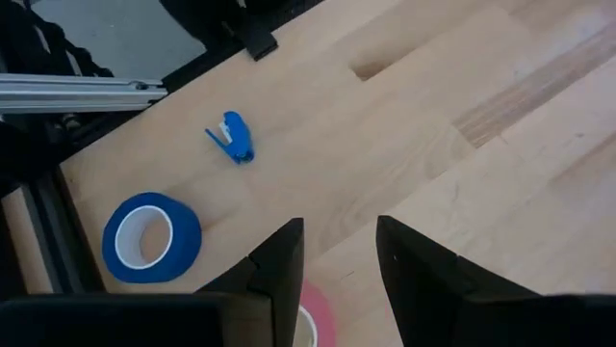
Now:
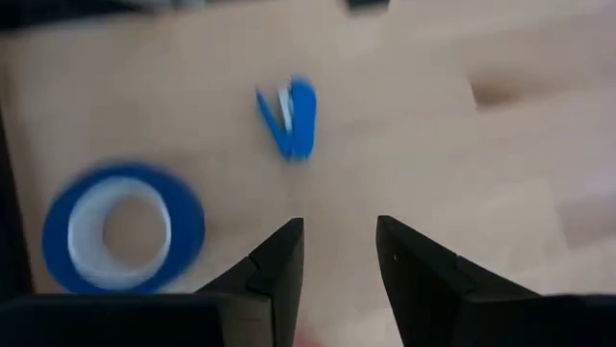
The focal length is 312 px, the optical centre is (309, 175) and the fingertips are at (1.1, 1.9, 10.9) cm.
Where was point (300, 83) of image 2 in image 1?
[229, 113]
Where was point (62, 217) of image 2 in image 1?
[110, 239]
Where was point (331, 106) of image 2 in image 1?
[260, 120]
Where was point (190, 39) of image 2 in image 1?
[162, 117]
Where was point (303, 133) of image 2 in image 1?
[240, 142]
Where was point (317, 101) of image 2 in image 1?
[244, 120]
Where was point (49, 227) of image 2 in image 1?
[104, 246]
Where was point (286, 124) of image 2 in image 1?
[227, 141]
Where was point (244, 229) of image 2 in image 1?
[226, 220]
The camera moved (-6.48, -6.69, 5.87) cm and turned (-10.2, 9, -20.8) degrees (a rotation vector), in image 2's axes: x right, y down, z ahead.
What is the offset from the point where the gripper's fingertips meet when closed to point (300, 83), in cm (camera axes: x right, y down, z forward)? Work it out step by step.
Same point in image 1: (229, 113)
Lens distortion: small
With the camera's turn undone = (229, 113) rotated by (10.2, -9, 20.8) degrees = (210, 11)
Parallax in x = 210 - 300 = -90 px
Pixels from centre = 210 - 309 = -99 px
Depth = (focal length * move right - pixels from centre * move ahead) / parallax = (312 * (-6.48) - (-99) * 5.87) / (-90) = (-2021.76 - (-581.13)) / (-90) = -1440.63 / (-90) = 16.0 cm
Right of the camera = (x - centre x) * depth / focal length = (300 - 309) * 16.0 / 312 = -0.5 cm
Down from the camera = (y - centre y) * depth / focal length = (83 - 175) * 16.0 / 312 = -4.7 cm
From the fingertips = (right, down, depth) - fingertips = (-0.5, -4.7, 16.0) - (1.1, 1.9, 10.9) = (-1.6, -6.6, 5.1) cm
If I closed now, would that point be between the fingertips? no
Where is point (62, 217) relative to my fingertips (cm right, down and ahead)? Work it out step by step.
Same point in image 1: (110, 239)
Lens distortion: small
With the camera's turn undone = (110, 239) rotated by (10.2, -9, 20.8) degrees = (32, 95)
Parallax in y = 95 - 217 = -122 px
Pixels from centre = 95 - 175 = -80 px
Depth = (focal length * move down - pixels from centre * move ahead) / parallax = (312 * (-6.69) - (-80) * 5.87) / (-122) = (-2087.28 - (-469.6)) / (-122) = -1617.68 / (-122) = 13.3 cm
Right of the camera: about -10.7 cm
Down from the camera: about 1.8 cm
From the fingertips = (right, down, depth) - fingertips = (-10.7, 1.8, 13.3) - (1.1, 1.9, 10.9) = (-11.8, -0.1, 2.4) cm
If I closed now, would that point be between the fingertips? no
